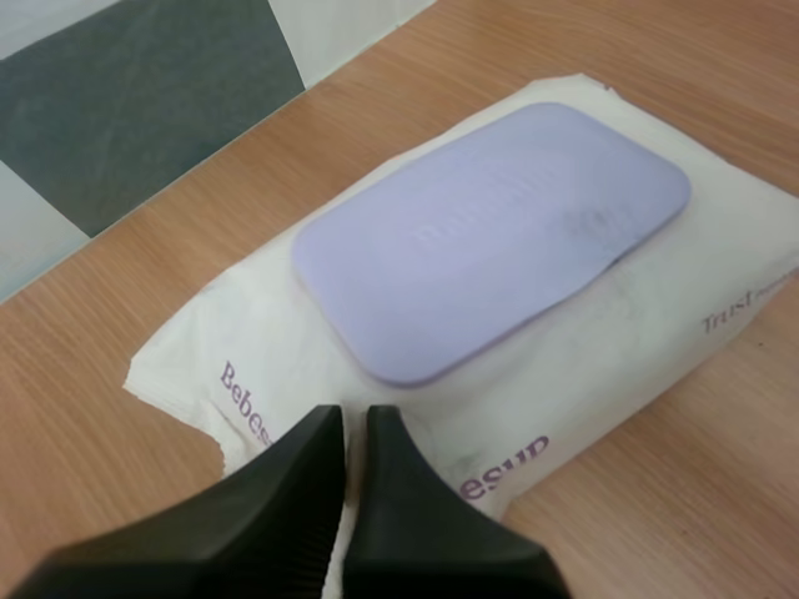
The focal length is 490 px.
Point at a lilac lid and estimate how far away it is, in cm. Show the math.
Pixel: (490, 230)
Edges: (332, 324), (634, 144)
Apparent size = sqrt((634 - 332)^2 + (324 - 144)^2) = 352 px
Physical size: about 10.8 cm
Distance from the camera = focal length * physical size / apparent size = 490 * 10.8 / 352 = 15.0 cm
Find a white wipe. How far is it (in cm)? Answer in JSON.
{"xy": [240, 365], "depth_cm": 14.7}
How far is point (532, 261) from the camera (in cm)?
13.5
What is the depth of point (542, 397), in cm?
12.7
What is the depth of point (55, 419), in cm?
22.0
